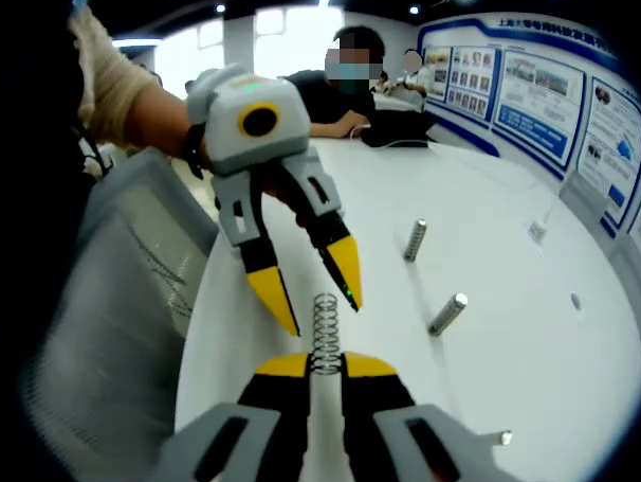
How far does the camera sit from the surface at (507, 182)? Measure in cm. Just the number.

49.8

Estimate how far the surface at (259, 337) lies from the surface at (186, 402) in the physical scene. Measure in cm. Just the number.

9.9

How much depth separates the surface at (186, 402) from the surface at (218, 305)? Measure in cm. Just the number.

8.0

